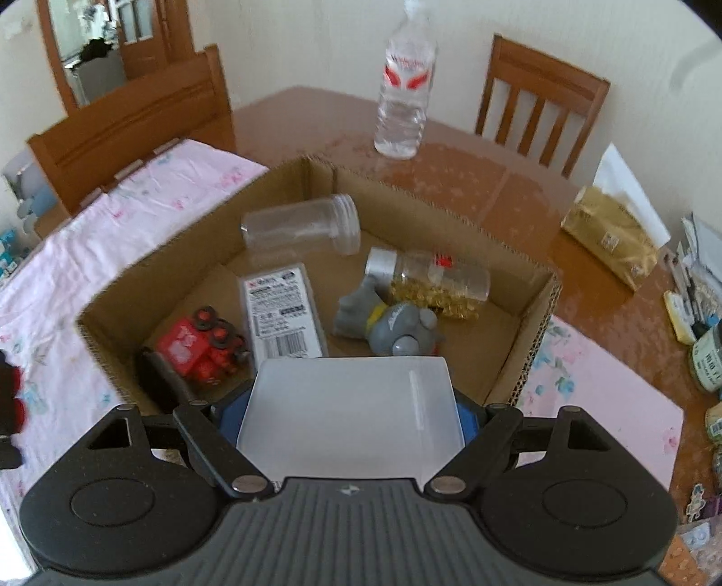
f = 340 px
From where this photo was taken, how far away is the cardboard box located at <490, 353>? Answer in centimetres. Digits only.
24.4
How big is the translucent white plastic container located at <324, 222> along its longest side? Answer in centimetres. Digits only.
8.8
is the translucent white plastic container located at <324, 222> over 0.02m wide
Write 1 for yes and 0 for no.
1
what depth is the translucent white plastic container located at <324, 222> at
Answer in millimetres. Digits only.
249
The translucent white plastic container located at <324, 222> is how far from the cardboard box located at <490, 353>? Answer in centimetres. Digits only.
16.3
